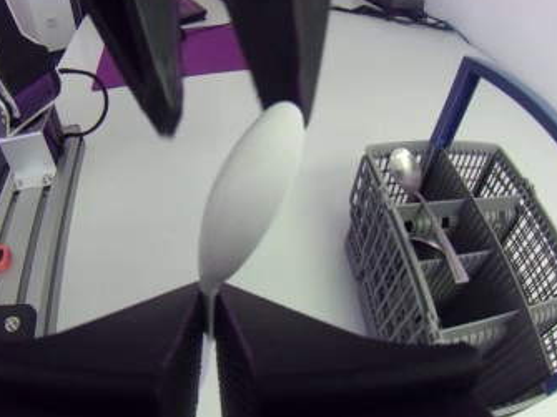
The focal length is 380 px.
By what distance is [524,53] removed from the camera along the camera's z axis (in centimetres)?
67.7

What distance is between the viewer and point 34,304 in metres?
0.263

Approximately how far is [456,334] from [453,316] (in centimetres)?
7.5

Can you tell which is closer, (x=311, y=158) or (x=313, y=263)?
(x=313, y=263)

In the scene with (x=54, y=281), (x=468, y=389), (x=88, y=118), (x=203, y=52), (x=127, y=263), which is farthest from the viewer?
(x=203, y=52)

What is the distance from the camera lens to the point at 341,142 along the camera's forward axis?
498mm

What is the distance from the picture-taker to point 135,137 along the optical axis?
486 mm

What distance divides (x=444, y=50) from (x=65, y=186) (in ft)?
2.709

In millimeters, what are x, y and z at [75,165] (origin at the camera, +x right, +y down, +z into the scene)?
(-247, -52, 415)

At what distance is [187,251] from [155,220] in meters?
0.055

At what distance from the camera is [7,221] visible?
324mm

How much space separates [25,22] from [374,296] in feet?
9.137

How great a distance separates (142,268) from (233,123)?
25.4 cm

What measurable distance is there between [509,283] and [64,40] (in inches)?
116.39

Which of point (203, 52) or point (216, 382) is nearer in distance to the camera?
point (216, 382)

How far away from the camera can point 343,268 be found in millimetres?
361

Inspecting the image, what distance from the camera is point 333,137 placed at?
1.655ft

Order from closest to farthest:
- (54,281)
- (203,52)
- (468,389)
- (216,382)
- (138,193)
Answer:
(468,389) → (216,382) → (54,281) → (138,193) → (203,52)

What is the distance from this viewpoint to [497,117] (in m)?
0.585

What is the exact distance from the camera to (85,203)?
0.398 meters

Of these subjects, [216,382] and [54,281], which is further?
[54,281]

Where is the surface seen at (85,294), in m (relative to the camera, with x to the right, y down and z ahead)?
(-0.179, 0.085, 0.318)

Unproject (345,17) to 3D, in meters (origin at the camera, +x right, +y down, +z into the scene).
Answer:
(0.186, -0.481, 0.871)
